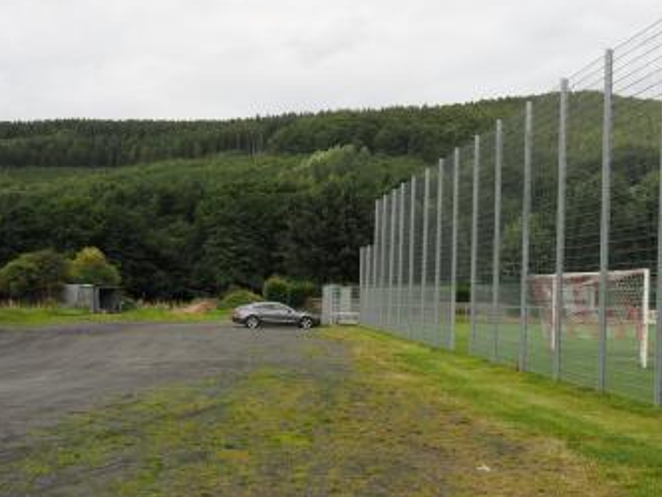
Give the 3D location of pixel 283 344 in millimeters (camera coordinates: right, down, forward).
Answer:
(-1280, 2608, 27854)

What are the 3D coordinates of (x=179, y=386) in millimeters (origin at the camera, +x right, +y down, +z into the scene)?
(-2056, 1890, 14143)

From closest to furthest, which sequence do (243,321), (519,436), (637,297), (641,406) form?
(519,436) < (641,406) < (637,297) < (243,321)

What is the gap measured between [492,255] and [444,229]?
5.24 metres

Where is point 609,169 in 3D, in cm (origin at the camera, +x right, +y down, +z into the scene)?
(339, -96, 1243)

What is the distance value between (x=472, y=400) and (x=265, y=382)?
3742 mm

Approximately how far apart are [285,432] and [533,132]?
8501 millimetres

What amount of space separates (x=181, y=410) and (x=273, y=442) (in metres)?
2.68

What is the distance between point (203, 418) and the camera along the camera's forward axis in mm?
10290

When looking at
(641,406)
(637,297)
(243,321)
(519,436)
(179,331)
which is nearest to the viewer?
(519,436)

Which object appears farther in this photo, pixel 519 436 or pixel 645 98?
pixel 645 98

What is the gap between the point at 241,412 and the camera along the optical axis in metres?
10.9

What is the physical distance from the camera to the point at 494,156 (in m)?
18.9

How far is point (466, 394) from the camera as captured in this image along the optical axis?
12974 millimetres

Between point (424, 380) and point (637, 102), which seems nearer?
point (637, 102)

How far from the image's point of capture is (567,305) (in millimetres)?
14527

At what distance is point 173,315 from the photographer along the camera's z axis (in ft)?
217

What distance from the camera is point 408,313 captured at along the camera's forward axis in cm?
3023

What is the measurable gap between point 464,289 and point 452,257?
2.48 feet

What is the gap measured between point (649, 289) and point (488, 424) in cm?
481

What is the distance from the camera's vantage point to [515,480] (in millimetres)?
6842

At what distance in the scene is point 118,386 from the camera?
559 inches

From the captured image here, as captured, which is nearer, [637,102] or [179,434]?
[179,434]
